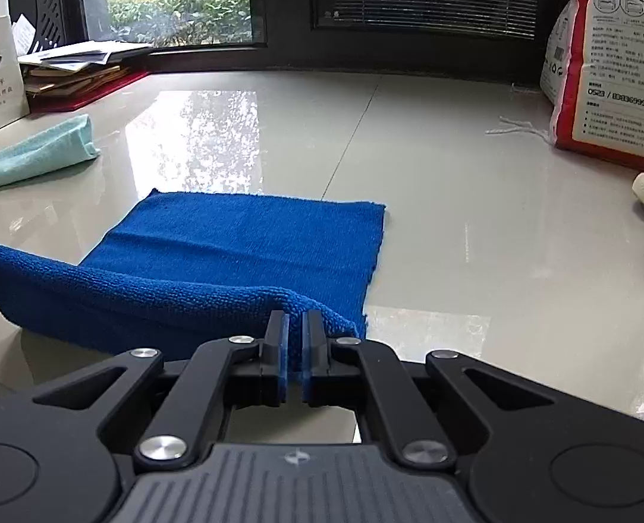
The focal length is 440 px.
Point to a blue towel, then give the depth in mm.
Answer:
(250, 240), 384 mm

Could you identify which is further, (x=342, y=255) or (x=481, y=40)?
(x=481, y=40)

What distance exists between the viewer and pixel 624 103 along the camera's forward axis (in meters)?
0.451

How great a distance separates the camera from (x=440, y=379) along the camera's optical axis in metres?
0.084

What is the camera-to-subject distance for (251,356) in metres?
0.102

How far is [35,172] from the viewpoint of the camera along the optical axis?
0.501 m

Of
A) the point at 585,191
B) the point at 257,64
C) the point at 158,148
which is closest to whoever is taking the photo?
the point at 585,191

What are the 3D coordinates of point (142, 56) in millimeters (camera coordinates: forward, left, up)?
(1001, 463, 525)

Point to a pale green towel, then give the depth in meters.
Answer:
(6,166), 0.491 meters

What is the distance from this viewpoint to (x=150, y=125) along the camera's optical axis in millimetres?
670

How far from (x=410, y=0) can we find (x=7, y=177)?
0.842 meters

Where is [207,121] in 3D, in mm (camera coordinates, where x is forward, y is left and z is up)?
(671, 182, 222)

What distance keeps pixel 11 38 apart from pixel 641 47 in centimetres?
114.3

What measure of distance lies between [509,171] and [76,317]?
1.580 feet

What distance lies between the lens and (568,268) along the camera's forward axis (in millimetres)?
344

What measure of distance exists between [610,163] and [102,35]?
128.0 cm

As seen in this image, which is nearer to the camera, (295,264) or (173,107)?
(295,264)

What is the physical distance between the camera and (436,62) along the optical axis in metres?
0.874

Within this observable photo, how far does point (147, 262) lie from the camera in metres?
0.358
